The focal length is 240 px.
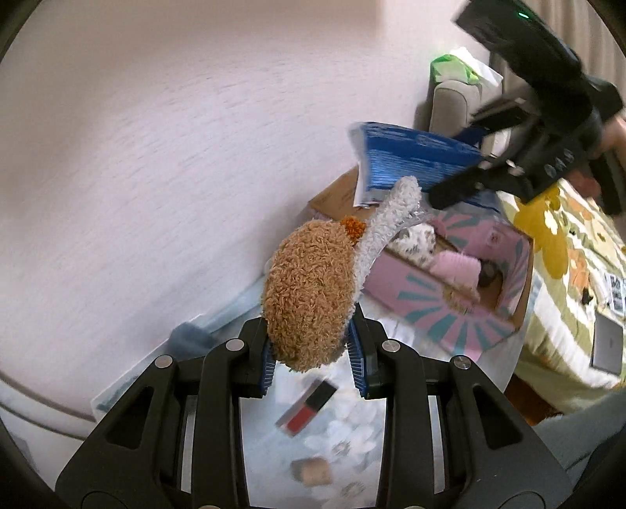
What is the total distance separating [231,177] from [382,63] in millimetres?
318

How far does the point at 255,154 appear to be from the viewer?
0.792 ft

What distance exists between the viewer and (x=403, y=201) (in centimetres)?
11.4

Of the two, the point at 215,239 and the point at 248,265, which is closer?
the point at 215,239

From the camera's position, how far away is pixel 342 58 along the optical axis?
0.797 feet

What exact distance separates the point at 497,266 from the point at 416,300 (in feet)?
0.640

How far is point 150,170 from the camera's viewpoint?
0.165 metres

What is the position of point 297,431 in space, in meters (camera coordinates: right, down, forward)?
(-0.018, 0.242, 0.257)

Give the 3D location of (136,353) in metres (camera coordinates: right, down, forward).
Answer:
(-0.228, 0.136, 0.234)

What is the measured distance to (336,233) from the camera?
4.23 inches

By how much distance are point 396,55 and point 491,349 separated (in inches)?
21.09

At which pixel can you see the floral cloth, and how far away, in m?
(352,431), 0.253 m

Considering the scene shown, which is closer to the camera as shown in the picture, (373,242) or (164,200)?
(373,242)

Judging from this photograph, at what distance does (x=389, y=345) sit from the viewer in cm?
7.9

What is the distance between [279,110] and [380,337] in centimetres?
24.3

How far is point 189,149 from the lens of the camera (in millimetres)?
184

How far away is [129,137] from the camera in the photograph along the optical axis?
0.446ft

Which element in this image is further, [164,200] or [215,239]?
[215,239]

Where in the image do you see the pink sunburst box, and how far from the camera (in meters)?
(450, 309), 0.247 meters
